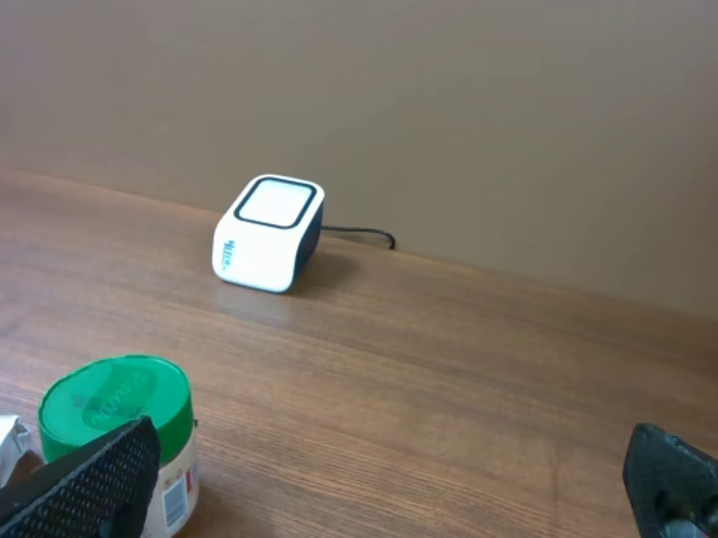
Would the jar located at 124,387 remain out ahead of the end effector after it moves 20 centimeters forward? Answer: no
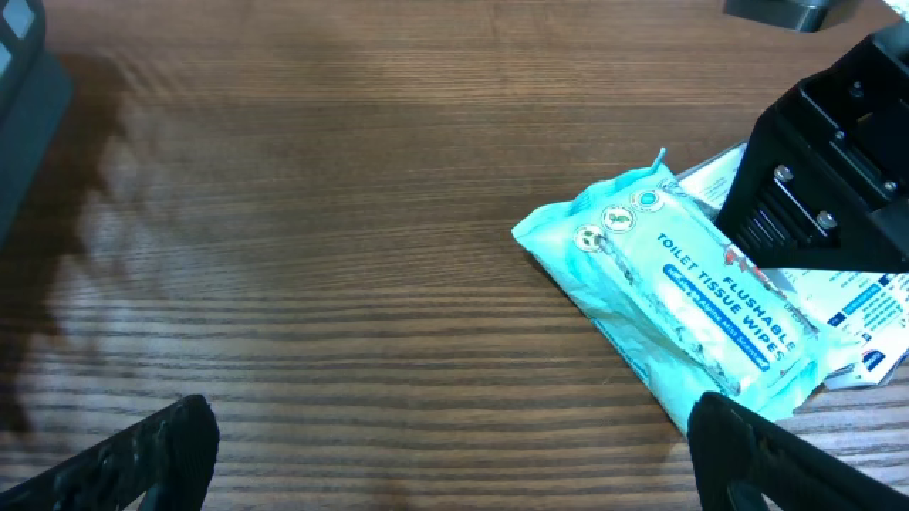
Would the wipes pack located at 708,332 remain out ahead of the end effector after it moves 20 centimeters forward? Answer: no
